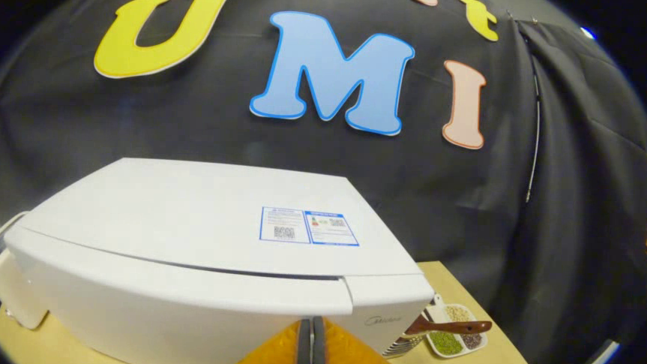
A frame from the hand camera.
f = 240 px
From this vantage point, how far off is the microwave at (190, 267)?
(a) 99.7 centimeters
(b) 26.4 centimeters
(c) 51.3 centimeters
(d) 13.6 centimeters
d

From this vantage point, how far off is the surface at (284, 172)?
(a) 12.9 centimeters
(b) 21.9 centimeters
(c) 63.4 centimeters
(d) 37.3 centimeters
d

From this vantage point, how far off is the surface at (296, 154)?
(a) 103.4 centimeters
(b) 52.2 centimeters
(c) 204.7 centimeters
b

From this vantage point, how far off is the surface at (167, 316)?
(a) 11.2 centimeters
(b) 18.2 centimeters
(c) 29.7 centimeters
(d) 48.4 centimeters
a

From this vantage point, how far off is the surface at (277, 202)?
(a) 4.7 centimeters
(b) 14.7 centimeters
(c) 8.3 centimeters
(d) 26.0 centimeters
d

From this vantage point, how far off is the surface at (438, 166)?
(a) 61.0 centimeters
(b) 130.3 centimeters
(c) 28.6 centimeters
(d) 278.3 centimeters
a

